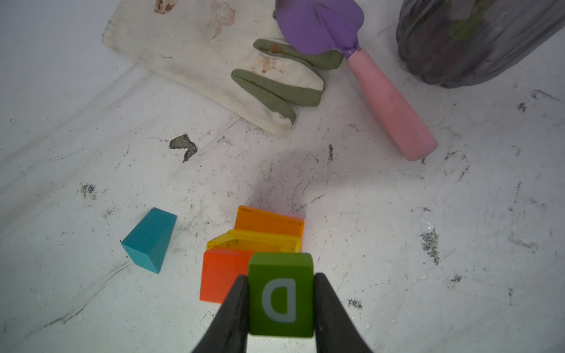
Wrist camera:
Question: What is the maximum extent of the pink handle located at (416, 142), in metres? No need to be exact.
Answer: 0.10 metres

Question: At what distance from the camera does the green block located at (281, 272) appear, in metres? No need to be exact.
Answer: 0.08 metres

Question: Quick one: is the green block located at (281, 272) under 0.01 metres wide?
Answer: No

Question: So how far away from us is the pink handle located at (416, 142) in this picture, in metres? No need to be exact.
Answer: 0.16 metres

Question: What distance separates the green block located at (281, 272) from the pink handle located at (416, 142), in metres? No need to be exact.
Answer: 0.15 metres

